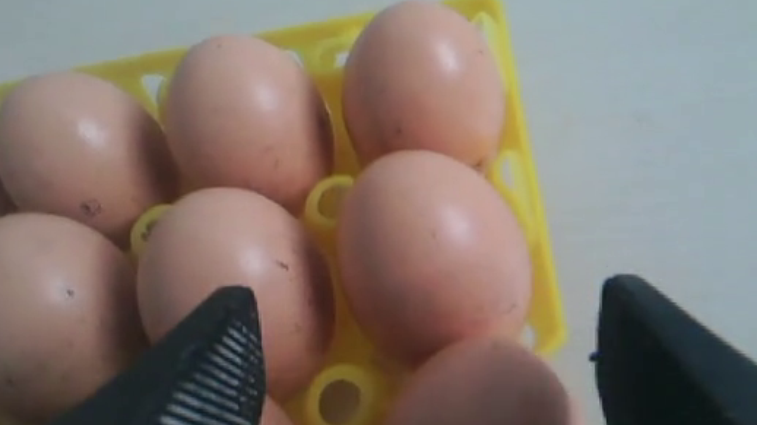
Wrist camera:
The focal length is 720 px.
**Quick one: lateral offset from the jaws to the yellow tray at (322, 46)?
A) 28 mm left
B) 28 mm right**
A

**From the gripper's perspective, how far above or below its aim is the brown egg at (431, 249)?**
2 mm up.

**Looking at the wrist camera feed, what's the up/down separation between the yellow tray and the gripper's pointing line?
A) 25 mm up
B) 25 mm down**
A

